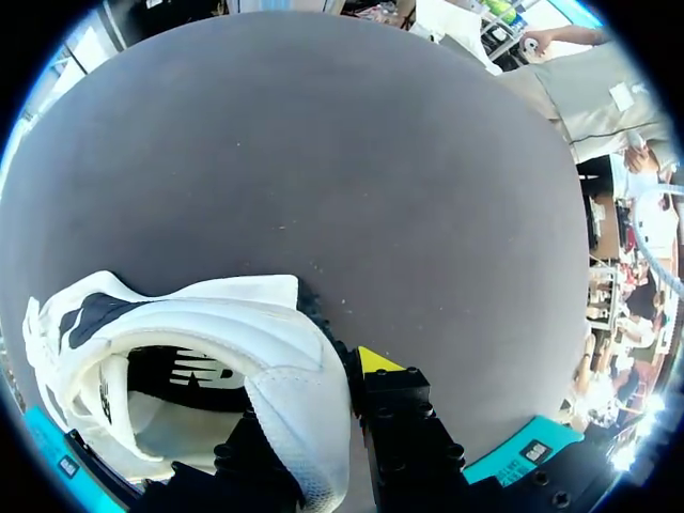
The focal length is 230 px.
Work out how far the spot at pixel <484, 201> is from the camera's viewpoint. [m] 0.187m
Work out how far the spot at pixel <236, 197> is from the camera's viewpoint. [m] 0.138m
Work out how far the spot at pixel <267, 238> is from the camera's viewpoint. [m] 0.142m
Work out how far the spot at pixel <471, 224> is from the camera's viewpoint. [m] 0.181m
Work out how far the spot at pixel <446, 216> is from the camera's viewpoint. [m] 0.174m
Work out how far the spot at pixel <511, 220> is from the camera's viewpoint. [m] 0.198m
How far off is the spot at pixel <226, 137> from whoever took this picture in m? 0.135m
